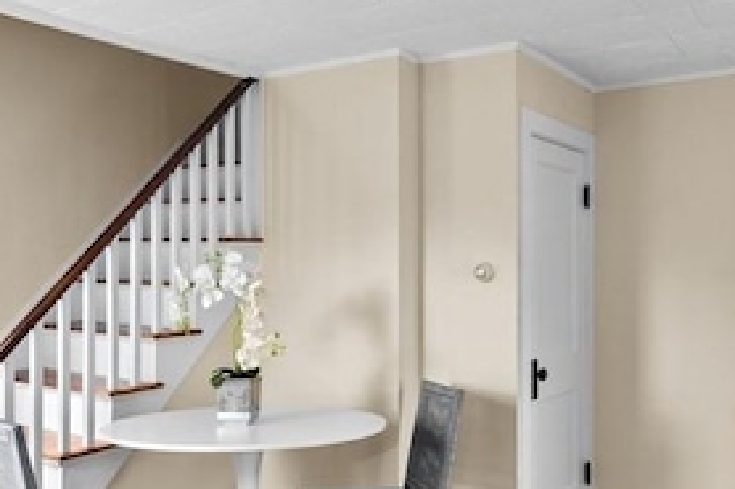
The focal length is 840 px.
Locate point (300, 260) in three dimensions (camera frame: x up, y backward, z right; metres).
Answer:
(-0.08, -4.20, -0.32)

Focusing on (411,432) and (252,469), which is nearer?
(252,469)

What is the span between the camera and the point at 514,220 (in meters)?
3.72

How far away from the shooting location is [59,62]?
4636mm

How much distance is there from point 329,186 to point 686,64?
1.83 m

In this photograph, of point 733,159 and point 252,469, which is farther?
point 733,159

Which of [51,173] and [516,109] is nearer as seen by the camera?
[516,109]

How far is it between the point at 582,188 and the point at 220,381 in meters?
2.18

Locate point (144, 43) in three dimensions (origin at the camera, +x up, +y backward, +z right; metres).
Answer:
(0.87, -3.81, -0.96)

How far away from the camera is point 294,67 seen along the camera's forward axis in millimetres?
4205

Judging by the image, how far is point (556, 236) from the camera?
13.6 feet

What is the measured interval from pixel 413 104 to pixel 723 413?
7.15 ft

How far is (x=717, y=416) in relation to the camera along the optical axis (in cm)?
411

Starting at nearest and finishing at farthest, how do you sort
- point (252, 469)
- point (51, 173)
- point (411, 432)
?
point (252, 469)
point (411, 432)
point (51, 173)

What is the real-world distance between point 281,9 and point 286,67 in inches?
35.6

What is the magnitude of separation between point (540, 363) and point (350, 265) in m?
1.02

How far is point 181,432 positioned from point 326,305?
43.8 inches

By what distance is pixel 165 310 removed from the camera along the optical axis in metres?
4.20

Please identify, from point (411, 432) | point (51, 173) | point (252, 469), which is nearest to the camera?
point (252, 469)

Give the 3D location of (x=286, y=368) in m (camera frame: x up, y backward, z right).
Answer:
(-0.62, -4.23, -0.39)

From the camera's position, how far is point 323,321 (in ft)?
13.5

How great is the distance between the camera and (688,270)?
13.9ft

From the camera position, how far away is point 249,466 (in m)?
3.24
